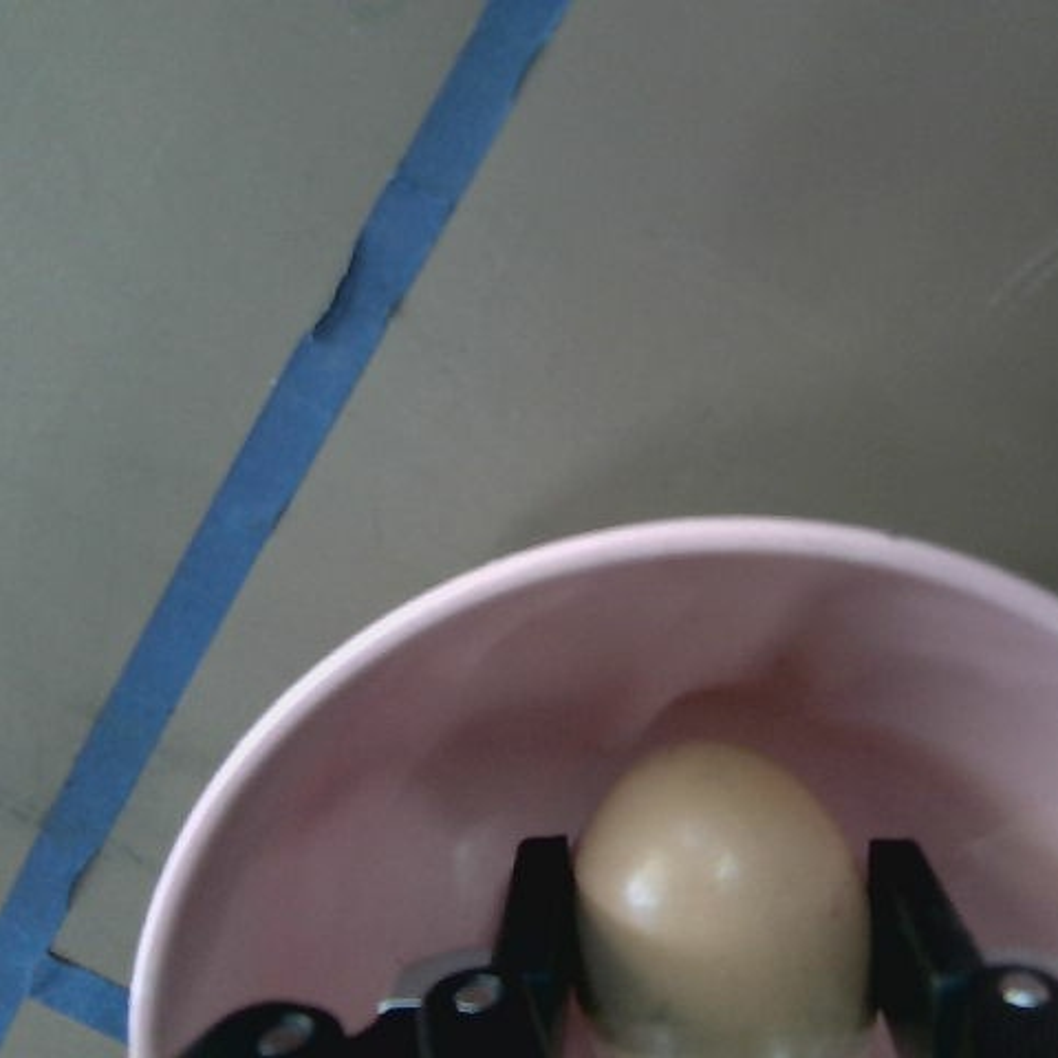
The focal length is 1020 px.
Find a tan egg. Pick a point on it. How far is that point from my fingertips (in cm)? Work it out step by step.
Where the fingertips would meet: pixel (717, 898), depth: about 16.0 cm
Tan egg: pixel (721, 893), depth: about 12.9 cm
Ahead = object depth - fingertip depth = 12.9 - 16.0 = -3.1 cm
Right of the fingertips: about -0.2 cm
Down from the fingertips: about -1.2 cm
Distance = sqrt(ahead^2 + right^2 + down^2) = sqrt((-3.1)^2 + (-0.2)^2 + (-1.2)^2) = 3.3 cm
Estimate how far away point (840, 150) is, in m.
0.14
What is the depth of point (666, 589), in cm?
13.2
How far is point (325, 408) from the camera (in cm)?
15.3
